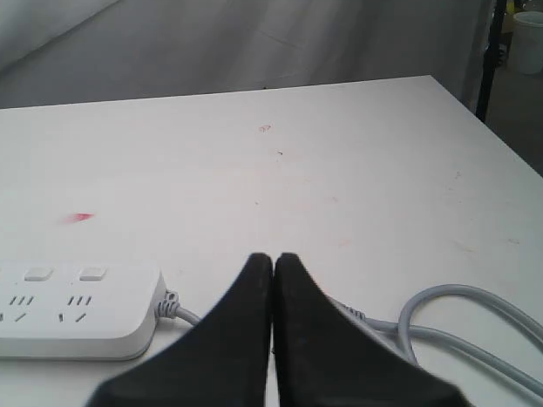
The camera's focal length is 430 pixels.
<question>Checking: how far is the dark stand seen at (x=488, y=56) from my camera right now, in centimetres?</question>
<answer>The camera is 91.0 centimetres from the dark stand seen at (x=488, y=56).</answer>
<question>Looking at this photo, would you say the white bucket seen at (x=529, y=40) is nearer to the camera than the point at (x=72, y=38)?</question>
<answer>No.</answer>
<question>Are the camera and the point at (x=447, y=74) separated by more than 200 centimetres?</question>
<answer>No.</answer>
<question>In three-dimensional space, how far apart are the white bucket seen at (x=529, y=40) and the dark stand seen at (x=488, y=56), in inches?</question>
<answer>It's about 77.2 inches.</answer>
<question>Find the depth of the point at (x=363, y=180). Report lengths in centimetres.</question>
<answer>Depth: 46.1 centimetres.</answer>
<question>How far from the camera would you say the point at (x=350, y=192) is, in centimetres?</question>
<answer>It's roughly 44.6 centimetres from the lens.</answer>
